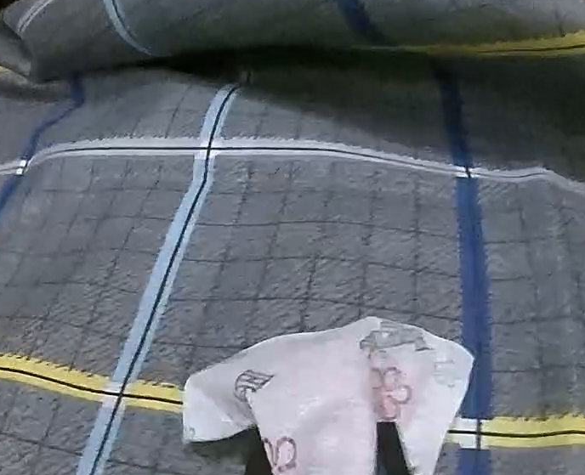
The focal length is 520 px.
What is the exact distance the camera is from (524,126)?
0.655 feet

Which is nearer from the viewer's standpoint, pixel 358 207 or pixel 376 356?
pixel 376 356

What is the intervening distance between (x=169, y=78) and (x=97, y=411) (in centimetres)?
16.8

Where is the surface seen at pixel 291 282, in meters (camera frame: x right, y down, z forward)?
(0.000, 0.014, 0.168)

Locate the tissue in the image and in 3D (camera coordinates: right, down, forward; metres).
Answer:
[336, 435], at (0.010, 0.045, 0.113)

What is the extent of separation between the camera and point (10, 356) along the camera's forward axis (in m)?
0.158

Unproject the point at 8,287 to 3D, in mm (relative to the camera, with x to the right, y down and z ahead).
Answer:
(-110, 16, 181)

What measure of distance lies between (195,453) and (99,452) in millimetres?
29

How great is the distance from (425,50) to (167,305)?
130 mm

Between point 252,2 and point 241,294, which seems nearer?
point 241,294

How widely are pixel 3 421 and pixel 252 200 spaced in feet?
0.386

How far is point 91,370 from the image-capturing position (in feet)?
0.498

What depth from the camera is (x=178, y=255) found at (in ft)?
0.596

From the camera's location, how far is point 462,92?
0.211 metres

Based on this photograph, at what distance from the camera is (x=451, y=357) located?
0.452 ft

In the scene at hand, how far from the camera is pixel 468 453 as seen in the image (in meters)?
0.120

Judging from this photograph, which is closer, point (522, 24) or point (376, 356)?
point (376, 356)

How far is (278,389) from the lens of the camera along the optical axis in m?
0.124
